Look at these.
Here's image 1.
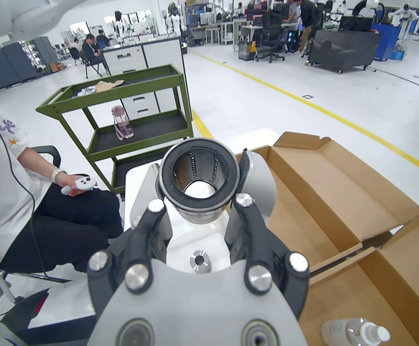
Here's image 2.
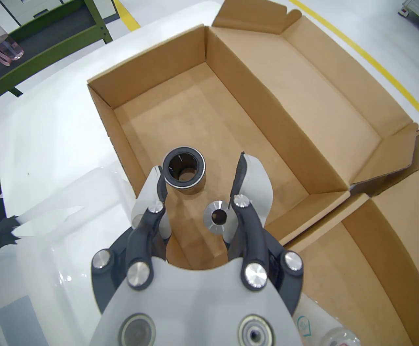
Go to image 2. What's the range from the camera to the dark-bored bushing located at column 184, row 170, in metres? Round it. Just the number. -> 0.2
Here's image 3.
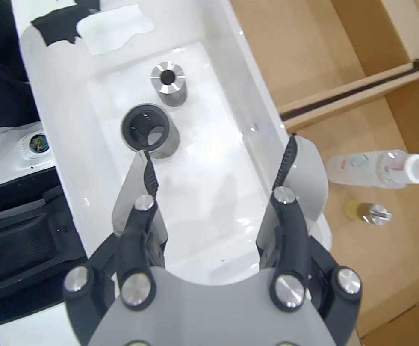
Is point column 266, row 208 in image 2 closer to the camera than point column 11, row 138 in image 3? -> Yep.
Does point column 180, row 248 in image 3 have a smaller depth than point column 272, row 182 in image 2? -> Nope.
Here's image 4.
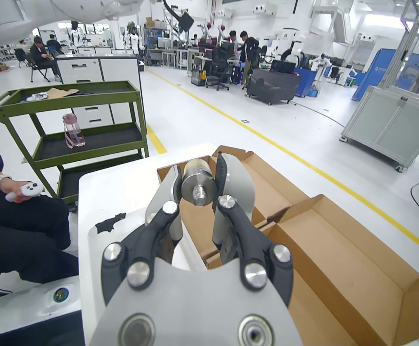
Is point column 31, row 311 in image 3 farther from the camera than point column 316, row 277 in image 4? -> Yep.
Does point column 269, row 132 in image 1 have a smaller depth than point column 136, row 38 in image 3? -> Nope.
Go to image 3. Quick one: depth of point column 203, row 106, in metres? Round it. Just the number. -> 0.3
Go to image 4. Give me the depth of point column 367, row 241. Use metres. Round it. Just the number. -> 0.4
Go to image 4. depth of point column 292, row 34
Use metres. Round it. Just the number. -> 2.8
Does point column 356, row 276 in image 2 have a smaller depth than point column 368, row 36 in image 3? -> Yep.
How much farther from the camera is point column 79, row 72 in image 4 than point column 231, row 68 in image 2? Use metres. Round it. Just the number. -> 1.0
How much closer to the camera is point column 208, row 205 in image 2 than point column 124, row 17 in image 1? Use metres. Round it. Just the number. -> 3.7
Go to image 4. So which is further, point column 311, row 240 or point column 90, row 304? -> point column 311, row 240
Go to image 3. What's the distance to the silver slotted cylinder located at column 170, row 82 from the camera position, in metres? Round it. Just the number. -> 0.2
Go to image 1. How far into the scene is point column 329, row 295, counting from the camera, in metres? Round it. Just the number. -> 0.3
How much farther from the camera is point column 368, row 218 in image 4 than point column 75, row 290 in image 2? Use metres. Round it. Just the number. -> 1.0
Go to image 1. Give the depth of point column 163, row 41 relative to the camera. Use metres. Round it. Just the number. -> 1.3
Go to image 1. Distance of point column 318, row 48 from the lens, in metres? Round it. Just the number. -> 2.7
